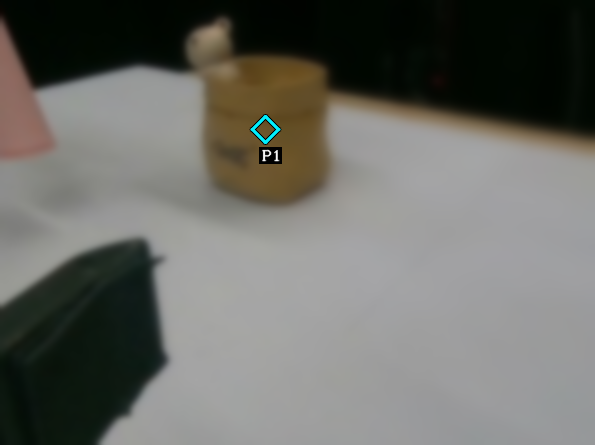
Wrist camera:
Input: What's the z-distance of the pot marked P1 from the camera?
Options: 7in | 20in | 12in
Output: 12in
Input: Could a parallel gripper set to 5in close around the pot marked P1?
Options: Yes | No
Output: Yes
